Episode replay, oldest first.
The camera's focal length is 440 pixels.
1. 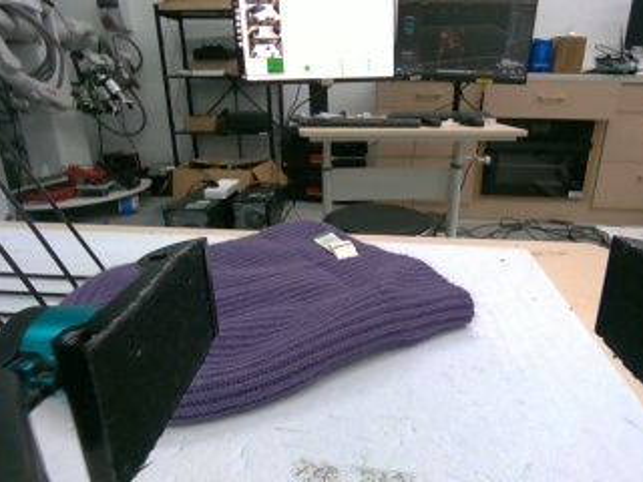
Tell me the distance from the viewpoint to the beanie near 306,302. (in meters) 0.30 m
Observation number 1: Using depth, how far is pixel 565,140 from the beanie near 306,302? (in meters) 2.68 m
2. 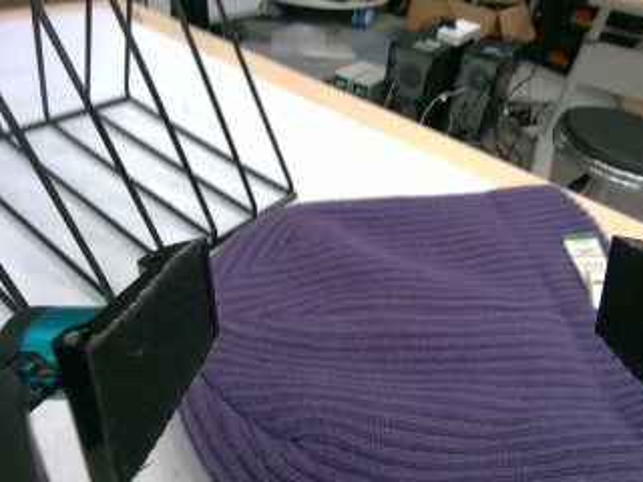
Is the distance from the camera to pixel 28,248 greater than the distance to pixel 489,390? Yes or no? yes
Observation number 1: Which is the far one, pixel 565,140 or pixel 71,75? pixel 71,75
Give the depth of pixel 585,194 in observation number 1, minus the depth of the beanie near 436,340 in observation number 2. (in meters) 2.32 m
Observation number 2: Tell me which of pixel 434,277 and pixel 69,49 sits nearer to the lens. pixel 434,277
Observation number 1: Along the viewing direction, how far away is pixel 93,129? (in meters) 3.39 m
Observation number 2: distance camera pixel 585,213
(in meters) 0.26 m
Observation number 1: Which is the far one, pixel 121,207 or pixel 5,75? pixel 121,207
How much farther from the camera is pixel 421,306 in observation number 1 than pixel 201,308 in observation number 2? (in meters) 0.18 m
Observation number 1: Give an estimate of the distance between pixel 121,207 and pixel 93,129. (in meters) 0.88 m
